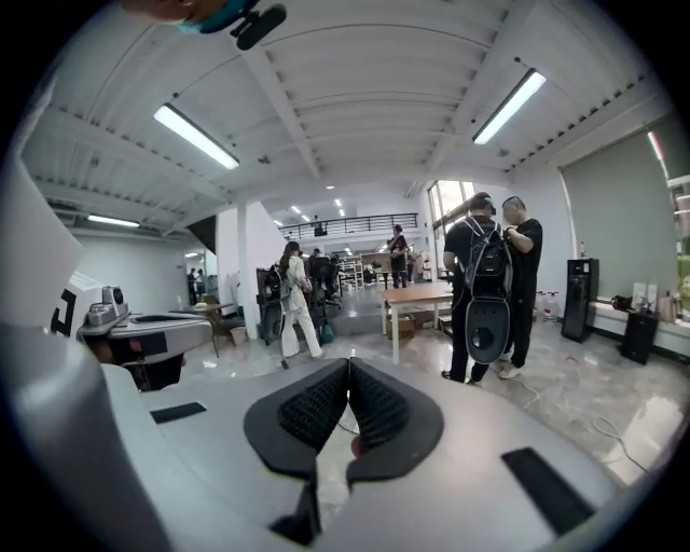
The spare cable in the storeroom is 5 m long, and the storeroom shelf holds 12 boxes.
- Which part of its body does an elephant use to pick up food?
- An elephant uses its trunk to pick up food.
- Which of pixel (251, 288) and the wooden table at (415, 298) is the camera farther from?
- Pixel (251, 288).
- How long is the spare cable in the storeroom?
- The spare cable is 5 m long.
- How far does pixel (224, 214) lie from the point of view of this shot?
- Around 3.0m.
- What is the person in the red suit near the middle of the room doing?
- The suit is white, not red; they're standing.
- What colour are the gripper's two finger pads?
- The gripper's finger pads are black.
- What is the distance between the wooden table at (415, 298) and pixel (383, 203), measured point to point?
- Around 4.8m.
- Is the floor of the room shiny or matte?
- Shiny
